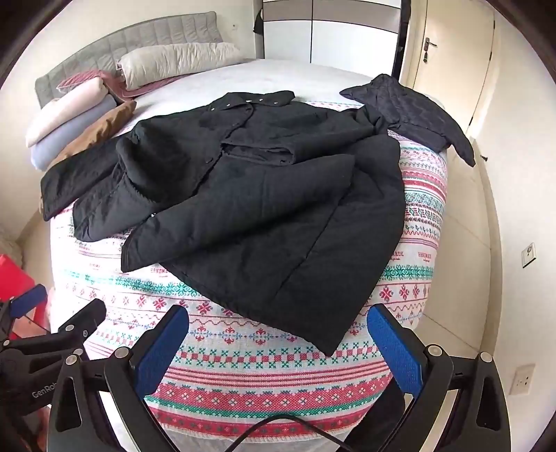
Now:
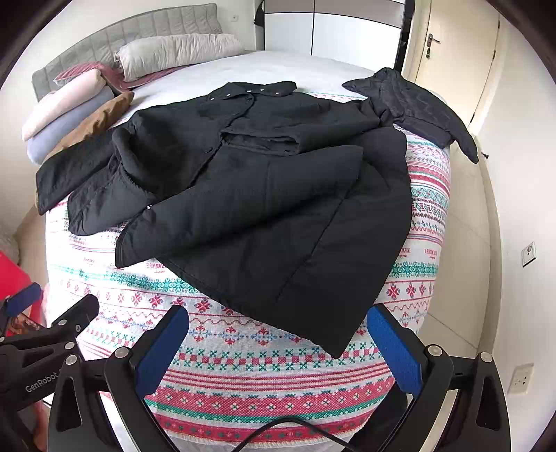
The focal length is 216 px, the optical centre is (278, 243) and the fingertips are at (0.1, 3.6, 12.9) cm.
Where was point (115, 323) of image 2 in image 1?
[120, 325]
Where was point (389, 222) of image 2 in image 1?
[382, 226]
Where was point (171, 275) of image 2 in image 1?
[174, 279]
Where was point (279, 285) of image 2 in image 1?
[275, 287]
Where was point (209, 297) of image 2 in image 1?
[209, 300]
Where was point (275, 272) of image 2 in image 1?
[271, 276]
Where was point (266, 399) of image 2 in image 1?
[263, 395]
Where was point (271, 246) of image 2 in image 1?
[268, 251]
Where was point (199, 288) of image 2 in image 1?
[201, 292]
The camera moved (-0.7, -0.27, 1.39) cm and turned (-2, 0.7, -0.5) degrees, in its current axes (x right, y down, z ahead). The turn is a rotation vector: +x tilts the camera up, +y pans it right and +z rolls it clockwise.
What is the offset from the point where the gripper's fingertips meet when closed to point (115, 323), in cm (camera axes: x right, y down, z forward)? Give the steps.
Same point in image 1: (120, 325)
Lens distortion: too large to triangulate
Depth ≈ 19.0 cm
Right of the camera ≈ -19.5 cm
Down from the camera ≈ 9.6 cm
Offset = (right, down, depth) - fingertips = (-19.5, 9.6, 19.0) - (0.1, 3.6, 12.9) = (-19.6, 6.0, 6.1) cm
Would closing now pinch that exact spot? no
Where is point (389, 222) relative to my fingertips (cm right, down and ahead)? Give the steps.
Same point in image 1: (382, 226)
Lens distortion: too large to triangulate
Depth ≈ 23.1 cm
Right of the camera ≈ 13.2 cm
Down from the camera ≈ -2.5 cm
Offset = (right, down, depth) - fingertips = (13.2, -2.5, 23.1) - (0.1, 3.6, 12.9) = (13.1, -6.1, 10.2) cm
Would closing now pinch that exact spot? no
